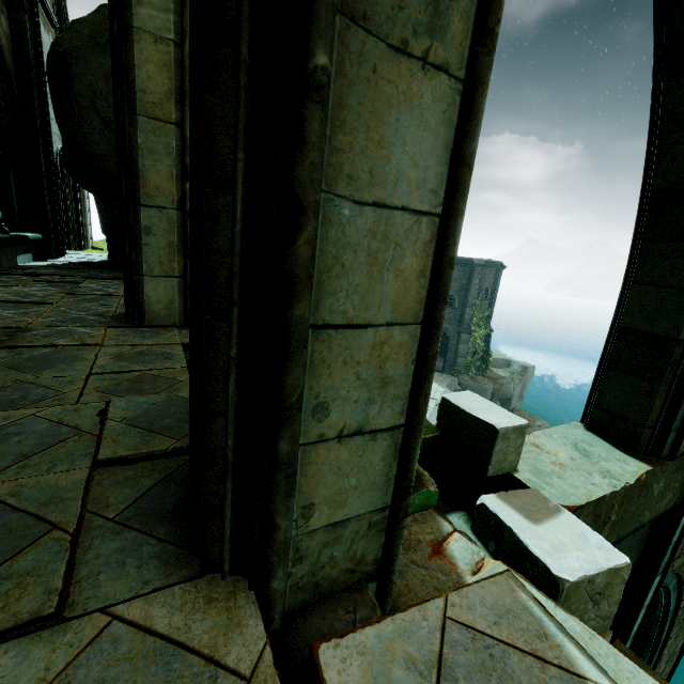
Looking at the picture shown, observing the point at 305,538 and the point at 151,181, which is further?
the point at 151,181

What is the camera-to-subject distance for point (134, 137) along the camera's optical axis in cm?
399

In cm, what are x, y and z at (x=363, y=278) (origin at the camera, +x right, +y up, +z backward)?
(7, 19, -103)

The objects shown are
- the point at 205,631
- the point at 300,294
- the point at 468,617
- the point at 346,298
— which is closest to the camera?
the point at 300,294

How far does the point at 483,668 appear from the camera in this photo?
111 centimetres

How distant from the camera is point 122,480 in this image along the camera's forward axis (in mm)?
1697

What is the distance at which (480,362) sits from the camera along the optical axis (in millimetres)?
30766

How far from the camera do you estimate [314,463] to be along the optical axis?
114 cm

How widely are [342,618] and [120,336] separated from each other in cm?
397

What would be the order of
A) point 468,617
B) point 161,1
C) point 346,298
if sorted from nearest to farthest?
point 346,298
point 468,617
point 161,1

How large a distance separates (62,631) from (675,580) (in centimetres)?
841

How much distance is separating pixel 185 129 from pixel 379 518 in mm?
4801

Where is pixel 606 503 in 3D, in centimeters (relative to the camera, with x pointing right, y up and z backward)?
(209, -128, -270)

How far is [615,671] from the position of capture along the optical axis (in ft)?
4.60

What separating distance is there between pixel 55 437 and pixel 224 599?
1461 mm

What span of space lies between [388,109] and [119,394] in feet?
9.05

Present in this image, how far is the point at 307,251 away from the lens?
2.91 ft

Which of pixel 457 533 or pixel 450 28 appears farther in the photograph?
pixel 457 533

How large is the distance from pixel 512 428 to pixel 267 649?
2.08m

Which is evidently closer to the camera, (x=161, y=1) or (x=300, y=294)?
(x=300, y=294)

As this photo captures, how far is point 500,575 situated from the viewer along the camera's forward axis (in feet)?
4.77

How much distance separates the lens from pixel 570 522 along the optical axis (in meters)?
2.17

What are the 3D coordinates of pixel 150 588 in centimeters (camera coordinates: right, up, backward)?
(-67, -87, -120)
